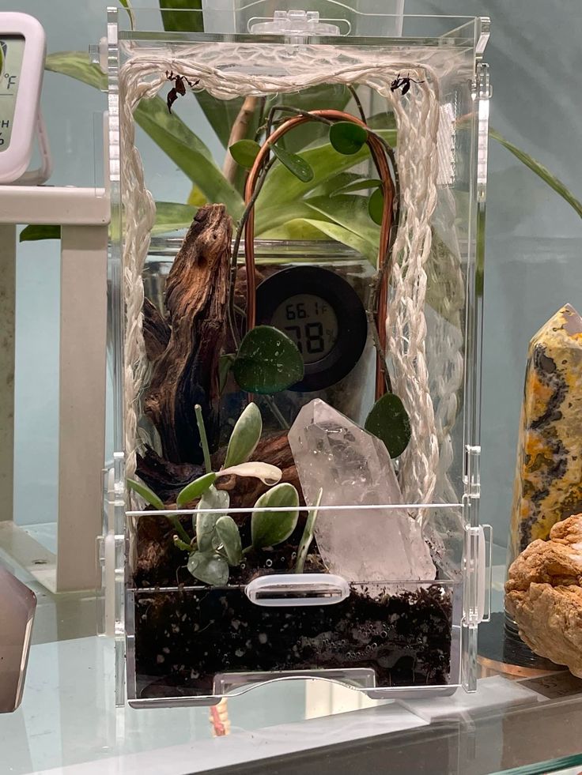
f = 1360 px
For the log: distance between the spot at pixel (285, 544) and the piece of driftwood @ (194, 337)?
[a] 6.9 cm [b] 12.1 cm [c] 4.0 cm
[a]
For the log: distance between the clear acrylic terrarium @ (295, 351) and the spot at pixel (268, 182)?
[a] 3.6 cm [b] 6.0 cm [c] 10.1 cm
[b]
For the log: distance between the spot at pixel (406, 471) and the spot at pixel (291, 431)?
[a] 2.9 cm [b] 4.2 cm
[b]
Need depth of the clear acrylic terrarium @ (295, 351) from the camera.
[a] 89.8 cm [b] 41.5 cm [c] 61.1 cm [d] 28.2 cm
[b]
